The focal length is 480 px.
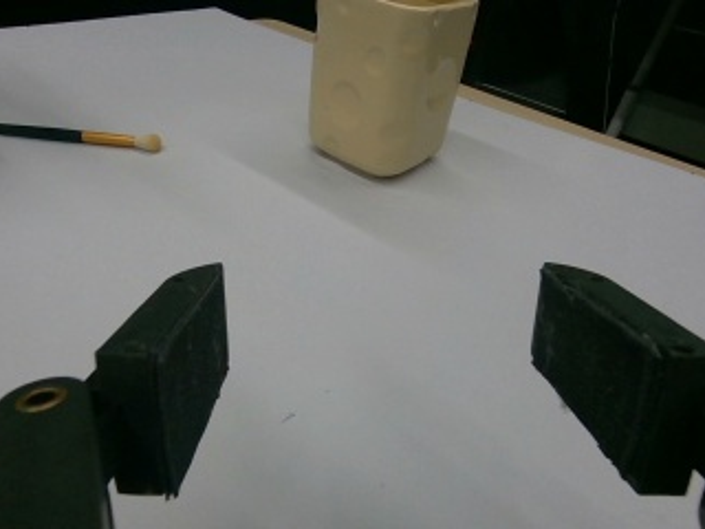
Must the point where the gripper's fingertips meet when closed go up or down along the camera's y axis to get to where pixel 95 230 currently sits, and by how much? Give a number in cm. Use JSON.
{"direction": "up", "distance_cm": 2.5}

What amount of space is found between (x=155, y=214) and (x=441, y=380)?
18.1 centimetres

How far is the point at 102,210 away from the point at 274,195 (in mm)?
99

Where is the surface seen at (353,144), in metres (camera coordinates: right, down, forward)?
(0.001, -0.080, 0.318)

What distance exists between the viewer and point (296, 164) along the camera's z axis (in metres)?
0.335

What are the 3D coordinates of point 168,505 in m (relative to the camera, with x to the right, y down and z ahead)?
(-0.058, 0.077, 0.150)

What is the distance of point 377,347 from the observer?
0.213m

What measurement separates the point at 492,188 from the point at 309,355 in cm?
20.1

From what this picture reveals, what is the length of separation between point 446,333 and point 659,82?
1.674 meters

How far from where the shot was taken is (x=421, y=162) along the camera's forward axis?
0.344 meters

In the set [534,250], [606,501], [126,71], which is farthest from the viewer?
[126,71]

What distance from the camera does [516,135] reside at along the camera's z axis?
0.419 m

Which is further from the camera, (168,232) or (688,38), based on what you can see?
(688,38)

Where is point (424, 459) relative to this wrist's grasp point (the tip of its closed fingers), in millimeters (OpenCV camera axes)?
(20, 64, 61)

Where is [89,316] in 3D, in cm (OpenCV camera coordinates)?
(-11.5, 2.3, 20.6)

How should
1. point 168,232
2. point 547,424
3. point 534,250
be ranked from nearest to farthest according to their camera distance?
point 547,424, point 168,232, point 534,250

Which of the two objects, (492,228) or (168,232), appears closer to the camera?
(168,232)

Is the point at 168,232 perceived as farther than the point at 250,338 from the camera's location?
Yes

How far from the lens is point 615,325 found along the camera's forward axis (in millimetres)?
78

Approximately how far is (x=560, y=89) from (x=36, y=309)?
7.559 ft

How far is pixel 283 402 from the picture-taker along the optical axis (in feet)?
0.607

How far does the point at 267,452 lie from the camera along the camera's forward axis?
16.8 cm

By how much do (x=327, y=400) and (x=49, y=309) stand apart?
12.9 cm

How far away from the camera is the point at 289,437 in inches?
6.85

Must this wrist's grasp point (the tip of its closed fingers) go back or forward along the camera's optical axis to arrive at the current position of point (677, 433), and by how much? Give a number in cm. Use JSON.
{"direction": "back", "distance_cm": 4.1}

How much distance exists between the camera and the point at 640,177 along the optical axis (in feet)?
1.250

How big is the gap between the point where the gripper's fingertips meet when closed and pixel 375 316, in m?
0.116
